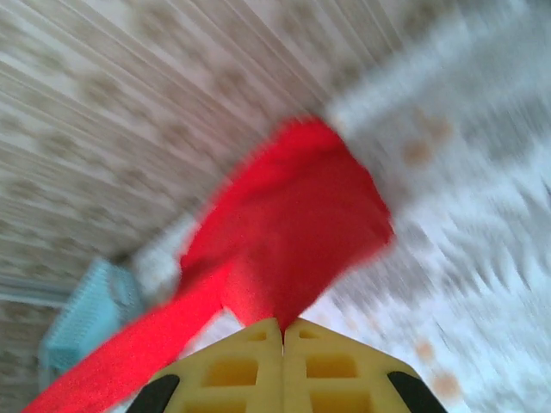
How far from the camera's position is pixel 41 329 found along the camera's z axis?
33.92 inches

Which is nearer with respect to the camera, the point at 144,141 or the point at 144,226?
the point at 144,141

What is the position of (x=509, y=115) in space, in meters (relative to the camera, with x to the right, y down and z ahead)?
(0.279, -0.109, 0.401)

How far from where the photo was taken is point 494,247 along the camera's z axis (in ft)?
1.190

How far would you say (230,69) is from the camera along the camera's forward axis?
523 millimetres

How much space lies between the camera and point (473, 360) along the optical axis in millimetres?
339

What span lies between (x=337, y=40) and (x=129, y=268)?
0.700 m

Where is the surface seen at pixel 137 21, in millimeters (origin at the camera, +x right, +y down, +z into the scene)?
(-187, -246, 441)

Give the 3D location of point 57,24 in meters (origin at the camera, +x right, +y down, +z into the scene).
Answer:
(-0.282, -0.232, 0.425)

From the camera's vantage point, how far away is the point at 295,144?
580 mm

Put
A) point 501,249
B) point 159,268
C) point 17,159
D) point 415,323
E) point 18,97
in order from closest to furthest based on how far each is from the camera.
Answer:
1. point 501,249
2. point 415,323
3. point 18,97
4. point 17,159
5. point 159,268

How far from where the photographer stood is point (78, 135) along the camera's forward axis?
1.835 ft

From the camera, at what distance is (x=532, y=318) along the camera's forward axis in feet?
1.055

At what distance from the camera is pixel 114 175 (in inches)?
25.48

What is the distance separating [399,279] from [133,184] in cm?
53.0

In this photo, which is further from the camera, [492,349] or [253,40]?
[253,40]

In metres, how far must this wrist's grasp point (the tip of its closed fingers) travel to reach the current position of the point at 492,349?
0.339

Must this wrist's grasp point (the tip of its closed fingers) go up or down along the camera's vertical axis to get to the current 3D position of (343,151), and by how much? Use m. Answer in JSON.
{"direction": "up", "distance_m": 0.122}

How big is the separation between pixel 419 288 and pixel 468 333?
0.068 meters

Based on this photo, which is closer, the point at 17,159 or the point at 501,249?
the point at 501,249

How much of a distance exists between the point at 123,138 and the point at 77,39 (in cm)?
17.6

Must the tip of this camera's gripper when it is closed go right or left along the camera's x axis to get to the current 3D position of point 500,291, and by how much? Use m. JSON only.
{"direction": "right", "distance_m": 0.230}

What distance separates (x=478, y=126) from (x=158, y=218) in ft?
2.140

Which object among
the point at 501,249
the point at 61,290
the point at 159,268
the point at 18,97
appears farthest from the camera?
the point at 61,290

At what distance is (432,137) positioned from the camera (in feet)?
1.492

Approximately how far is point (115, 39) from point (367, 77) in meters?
0.396

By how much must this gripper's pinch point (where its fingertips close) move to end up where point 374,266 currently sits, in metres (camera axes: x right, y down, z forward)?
(0.126, 0.044, 0.351)
